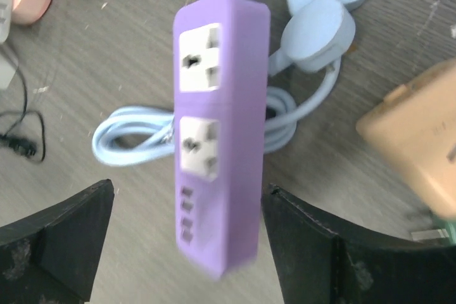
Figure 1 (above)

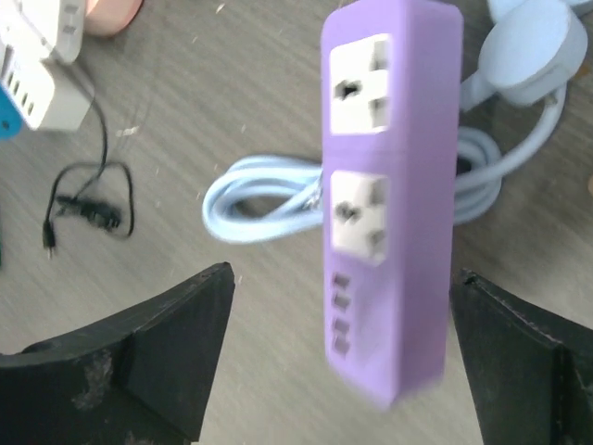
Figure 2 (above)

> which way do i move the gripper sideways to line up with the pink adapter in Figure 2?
left
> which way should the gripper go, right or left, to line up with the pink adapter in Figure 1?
left
